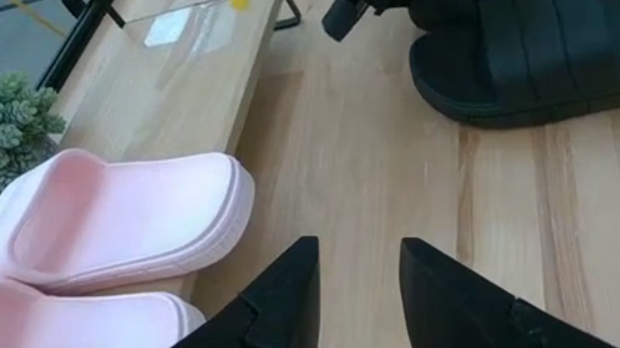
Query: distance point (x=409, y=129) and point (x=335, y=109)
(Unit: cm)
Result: 7.0
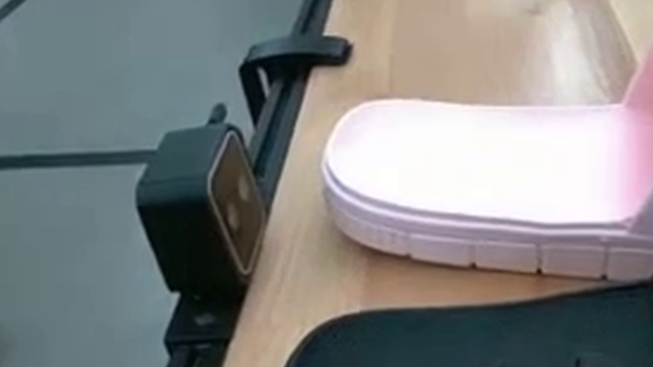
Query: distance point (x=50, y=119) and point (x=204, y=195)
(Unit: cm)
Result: 225.4
